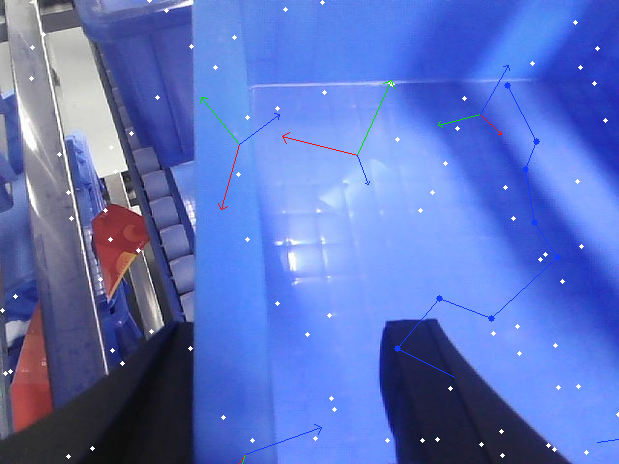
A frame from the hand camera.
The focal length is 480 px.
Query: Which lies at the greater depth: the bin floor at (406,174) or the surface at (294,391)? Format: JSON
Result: {"estimate": "bin floor at (406,174)"}
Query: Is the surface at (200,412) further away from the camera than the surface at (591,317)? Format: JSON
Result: {"estimate": false}
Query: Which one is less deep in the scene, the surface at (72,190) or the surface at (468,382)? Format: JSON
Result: {"estimate": "surface at (468,382)"}
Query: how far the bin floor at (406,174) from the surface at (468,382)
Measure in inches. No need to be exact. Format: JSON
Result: {"estimate_in": 10}
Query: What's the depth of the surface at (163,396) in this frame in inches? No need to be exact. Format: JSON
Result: {"estimate_in": 4}
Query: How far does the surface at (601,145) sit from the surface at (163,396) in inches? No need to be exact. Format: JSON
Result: {"estimate_in": 14}
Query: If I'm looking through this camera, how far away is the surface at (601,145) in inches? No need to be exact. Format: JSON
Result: {"estimate_in": 14}
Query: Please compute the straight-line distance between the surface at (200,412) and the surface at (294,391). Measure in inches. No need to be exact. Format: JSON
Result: {"estimate_in": 7}
